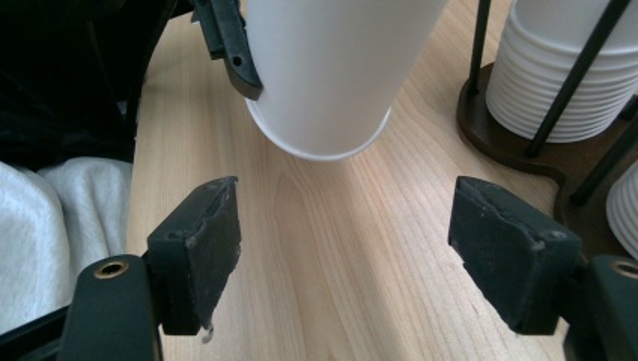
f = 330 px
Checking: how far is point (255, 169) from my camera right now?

25.5 cm

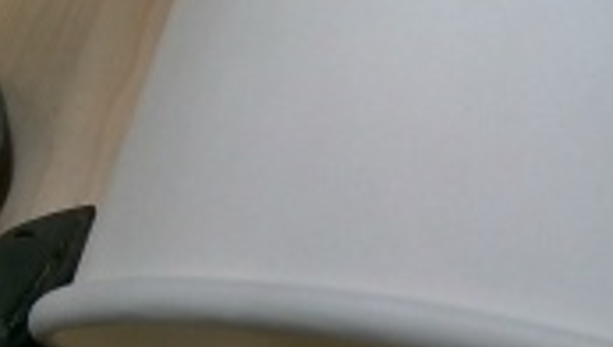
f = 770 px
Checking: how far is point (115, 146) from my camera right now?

26.5 cm

